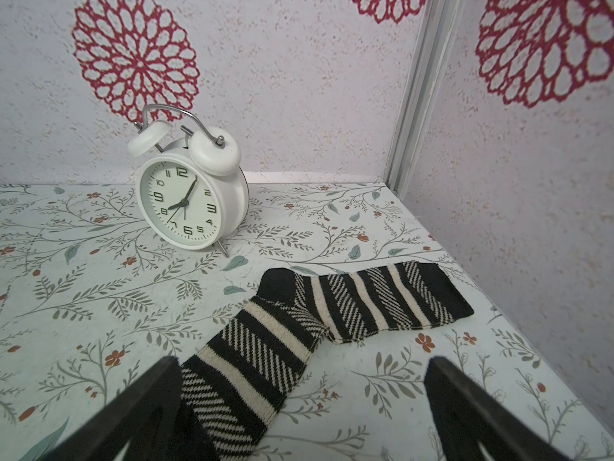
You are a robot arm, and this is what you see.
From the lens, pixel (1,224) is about 12.5 inches away.
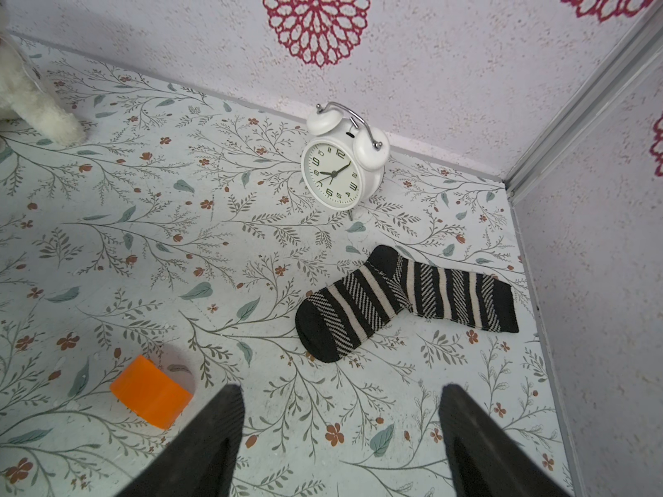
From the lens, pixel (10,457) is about 9.4 inches away.
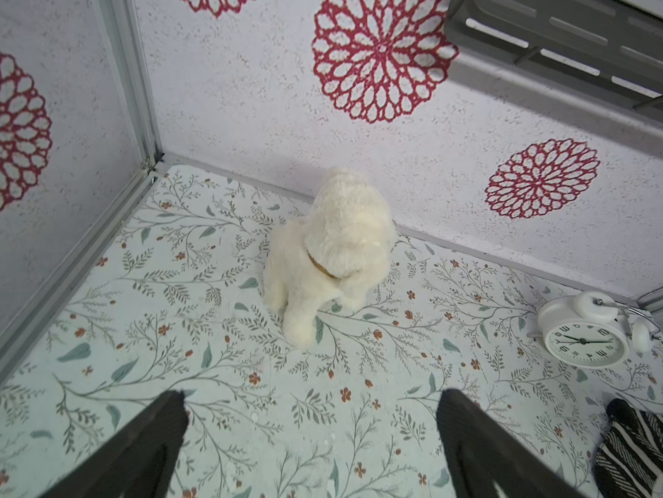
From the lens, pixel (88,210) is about 17.4 inches away.
